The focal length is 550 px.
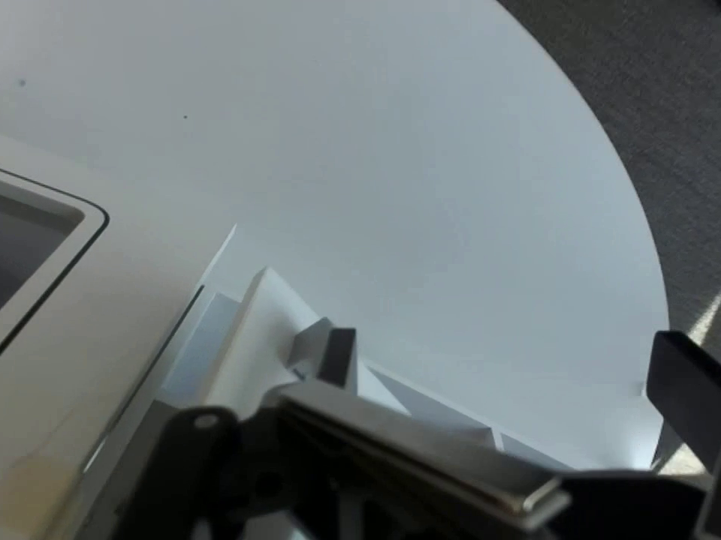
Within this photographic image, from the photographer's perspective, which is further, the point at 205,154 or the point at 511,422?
the point at 511,422

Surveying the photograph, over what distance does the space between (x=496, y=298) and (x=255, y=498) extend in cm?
38.0

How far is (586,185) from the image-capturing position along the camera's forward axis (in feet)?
1.350

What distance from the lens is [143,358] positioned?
0.243 metres

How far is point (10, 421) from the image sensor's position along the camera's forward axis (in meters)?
0.197

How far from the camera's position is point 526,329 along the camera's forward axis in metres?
0.470

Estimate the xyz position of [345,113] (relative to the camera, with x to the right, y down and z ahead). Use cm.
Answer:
(-1.0, -11.3, 39.8)

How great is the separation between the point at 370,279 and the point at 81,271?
0.229 meters

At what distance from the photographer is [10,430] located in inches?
7.65

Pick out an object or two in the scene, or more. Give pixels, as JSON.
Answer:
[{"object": "handle", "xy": [311, 346]}]

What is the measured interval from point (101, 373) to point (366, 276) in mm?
253

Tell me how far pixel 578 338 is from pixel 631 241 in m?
0.098

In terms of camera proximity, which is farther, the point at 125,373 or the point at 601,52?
the point at 601,52

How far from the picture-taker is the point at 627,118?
42.69 inches

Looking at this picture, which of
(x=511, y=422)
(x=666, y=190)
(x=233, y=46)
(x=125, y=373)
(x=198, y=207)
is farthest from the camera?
(x=666, y=190)

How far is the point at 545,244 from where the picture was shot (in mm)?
435

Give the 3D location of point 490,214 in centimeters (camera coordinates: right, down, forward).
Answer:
(10.3, -4.3, 42.6)

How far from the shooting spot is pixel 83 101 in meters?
0.408
